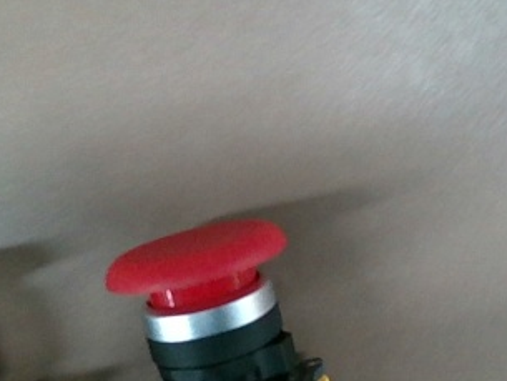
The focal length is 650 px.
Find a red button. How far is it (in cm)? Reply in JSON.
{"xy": [201, 267], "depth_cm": 13.4}
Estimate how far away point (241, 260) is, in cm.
13.6
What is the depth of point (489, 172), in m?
0.160
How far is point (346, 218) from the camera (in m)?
0.164
